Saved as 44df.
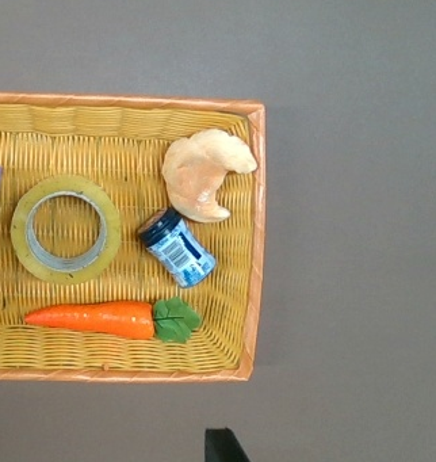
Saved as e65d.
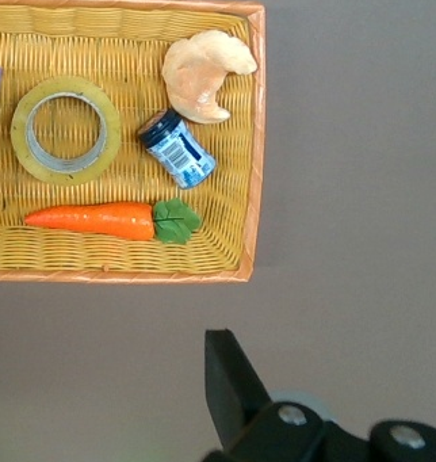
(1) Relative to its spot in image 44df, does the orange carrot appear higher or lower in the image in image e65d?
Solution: higher
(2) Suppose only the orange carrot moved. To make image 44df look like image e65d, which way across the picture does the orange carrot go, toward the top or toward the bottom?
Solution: toward the top
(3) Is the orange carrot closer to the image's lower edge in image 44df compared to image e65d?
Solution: yes
